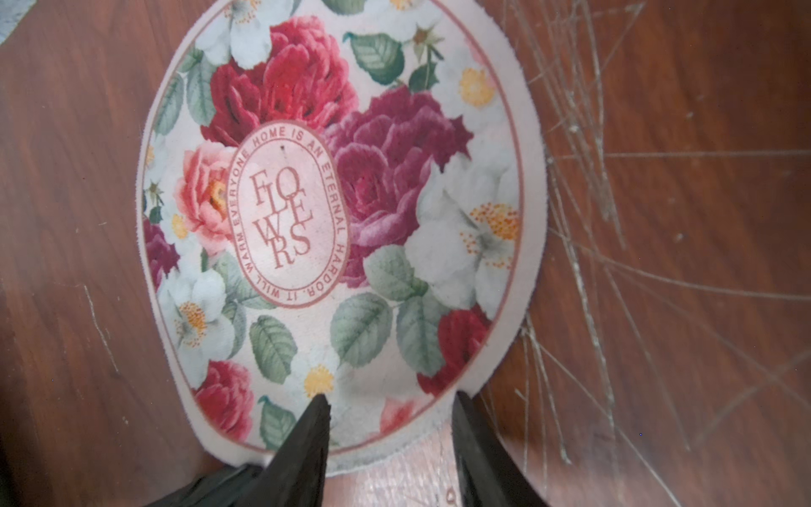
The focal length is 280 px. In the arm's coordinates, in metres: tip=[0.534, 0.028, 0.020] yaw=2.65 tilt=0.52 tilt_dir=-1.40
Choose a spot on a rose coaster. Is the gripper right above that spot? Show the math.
Rose coaster: pixel (342, 175)
Going straight down, the gripper lands at: (402, 400)
Gap right in the image ~ -0.023 m
Gap up in the image ~ 0.076 m
Image right, in the arm's axes = (cos(yaw), sin(yaw)) = (cos(2.65), sin(2.65)) = (-0.882, 0.472)
Image up, in the arm's axes = (-sin(yaw), cos(yaw)) = (-0.472, -0.882)
Move = gap right * image right + gap up * image up = -0.023 * (-0.882, 0.472) + 0.076 * (-0.472, -0.882) = (-0.016, -0.078) m
New position = tip + move = (0.534, 0.028) + (-0.016, -0.078) = (0.518, -0.050) m
Length of the move = sqrt((-0.016)**2 + (-0.078)**2) = 0.080 m
Lined up (within 0.02 m)? 0.080 >= 0.02, so no
